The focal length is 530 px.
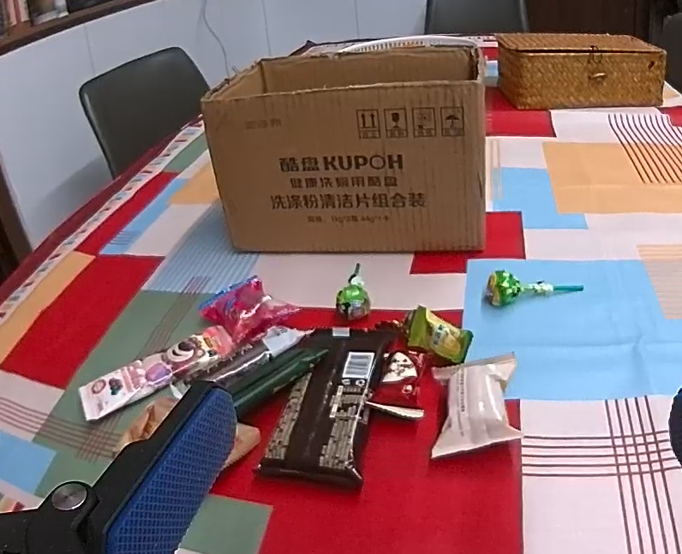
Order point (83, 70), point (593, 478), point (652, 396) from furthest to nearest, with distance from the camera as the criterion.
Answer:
point (83, 70)
point (652, 396)
point (593, 478)

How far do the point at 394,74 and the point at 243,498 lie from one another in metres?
0.41

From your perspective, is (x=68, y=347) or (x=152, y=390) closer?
(x=152, y=390)

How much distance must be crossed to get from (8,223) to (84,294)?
2.778 ft

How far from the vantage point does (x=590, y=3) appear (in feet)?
7.10

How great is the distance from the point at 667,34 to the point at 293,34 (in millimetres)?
1697

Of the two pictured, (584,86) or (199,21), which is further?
(199,21)

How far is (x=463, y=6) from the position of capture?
1724mm

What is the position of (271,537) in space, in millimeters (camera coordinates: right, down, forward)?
(-43, 138, 257)

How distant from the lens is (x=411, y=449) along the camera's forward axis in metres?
0.29

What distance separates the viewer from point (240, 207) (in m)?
0.46

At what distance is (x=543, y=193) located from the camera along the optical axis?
0.51 metres

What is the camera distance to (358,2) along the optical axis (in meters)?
2.05

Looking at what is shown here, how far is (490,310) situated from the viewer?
14.76 inches

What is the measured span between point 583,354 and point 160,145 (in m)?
0.71

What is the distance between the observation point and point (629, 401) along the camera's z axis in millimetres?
281

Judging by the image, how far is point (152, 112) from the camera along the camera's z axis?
43.32 inches

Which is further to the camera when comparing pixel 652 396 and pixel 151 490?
pixel 652 396

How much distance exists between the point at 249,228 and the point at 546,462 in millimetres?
321

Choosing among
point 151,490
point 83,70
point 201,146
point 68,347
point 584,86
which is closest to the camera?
point 151,490

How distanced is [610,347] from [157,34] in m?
1.61

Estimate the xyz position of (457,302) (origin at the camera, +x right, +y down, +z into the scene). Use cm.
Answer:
(8.7, 2.0, 39.1)

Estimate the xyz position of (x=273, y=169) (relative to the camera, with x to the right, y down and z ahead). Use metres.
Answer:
(-0.057, -0.087, 0.432)
